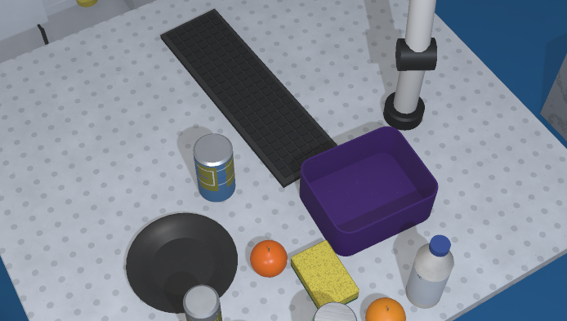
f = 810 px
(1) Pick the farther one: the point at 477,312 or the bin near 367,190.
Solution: The point at 477,312, by depth.
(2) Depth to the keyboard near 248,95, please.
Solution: It's roughly 1.53 meters from the lens.
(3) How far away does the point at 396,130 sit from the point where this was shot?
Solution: Roughly 1.41 meters.
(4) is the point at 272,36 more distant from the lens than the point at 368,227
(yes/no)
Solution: Yes.
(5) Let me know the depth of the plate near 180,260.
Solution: Roughly 1.35 meters from the viewpoint.
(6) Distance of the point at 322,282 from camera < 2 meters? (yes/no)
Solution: Yes.
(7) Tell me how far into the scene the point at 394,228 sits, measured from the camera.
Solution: About 1.36 meters from the camera.
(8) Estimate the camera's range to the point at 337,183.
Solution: The depth is 1.44 meters.
